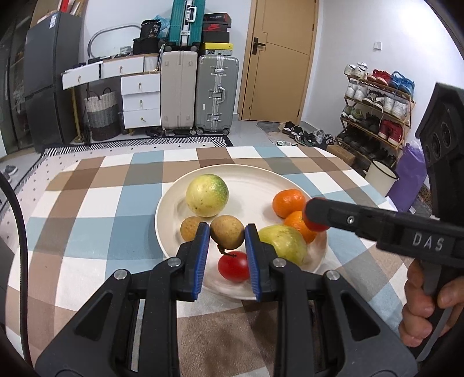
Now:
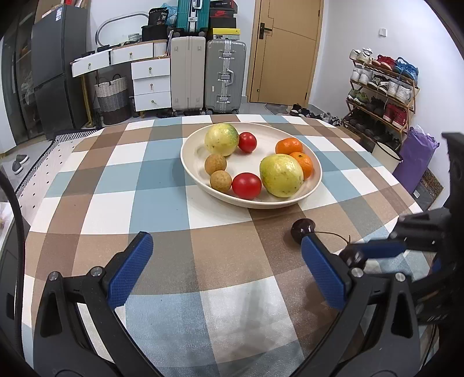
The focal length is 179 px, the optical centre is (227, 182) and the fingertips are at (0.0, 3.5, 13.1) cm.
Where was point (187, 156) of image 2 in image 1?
[163, 219]
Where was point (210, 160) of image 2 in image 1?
[190, 227]
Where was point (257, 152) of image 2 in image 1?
[250, 205]
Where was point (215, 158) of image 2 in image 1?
[197, 224]
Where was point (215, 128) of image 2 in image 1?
[198, 184]
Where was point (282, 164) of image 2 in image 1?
[282, 245]
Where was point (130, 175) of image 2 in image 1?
[102, 234]
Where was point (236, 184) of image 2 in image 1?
[223, 267]
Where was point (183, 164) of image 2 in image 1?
[157, 233]
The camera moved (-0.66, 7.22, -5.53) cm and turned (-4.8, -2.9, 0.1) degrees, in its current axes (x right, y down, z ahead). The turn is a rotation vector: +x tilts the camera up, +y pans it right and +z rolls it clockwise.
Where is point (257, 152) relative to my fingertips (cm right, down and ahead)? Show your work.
Same point in image 1: (250, 205)
Lens distortion: small
Without the rotation = (250, 205) rotated by (4.8, 2.9, -0.1) degrees = (259, 190)
Parallax in y = 190 - 152 = 38 px
Pixels from centre = 190 - 182 = 8 px
Depth = (focal length * move down - pixels from centre * move ahead) / parallax = (179 * 7.22 - 8 * (-5.53)) / 38 = (1292.38 - (-44.24)) / 38 = 1336.62 / 38 = 35.2 cm
Right of the camera = (x - centre x) * depth / focal length = (257 - 227) * 35.2 / 179 = 5.9 cm
Down from the camera = (y - centre y) * depth / focal length = (152 - 182) * 35.2 / 179 = -5.9 cm
From the fingertips = (right, down, depth) - fingertips = (5.9, -5.9, 35.2) - (0.0, 3.5, 13.1) = (5.9, -9.4, 22.1) cm
Between the fingers? no
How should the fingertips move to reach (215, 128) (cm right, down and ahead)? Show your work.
Same point in image 1: (198, 184)
Lens distortion: small
Without the rotation = (198, 184) rotated by (4.8, 2.9, -0.1) degrees = (207, 169)
Parallax in y = 169 - 128 = 41 px
Pixels from centre = 169 - 182 = -13 px
Depth = (focal length * move down - pixels from centre * move ahead) / parallax = (179 * 7.22 - (-13) * (-5.53)) / 41 = (1292.38 - 71.89) / 41 = 1220.49 / 41 = 29.8 cm
Right of the camera: about -2.1 cm
Down from the camera: about -9.3 cm
From the fingertips = (right, down, depth) - fingertips = (-2.1, -9.3, 29.8) - (0.0, 3.5, 13.1) = (-2.1, -12.8, 16.7) cm
Between the fingers? no
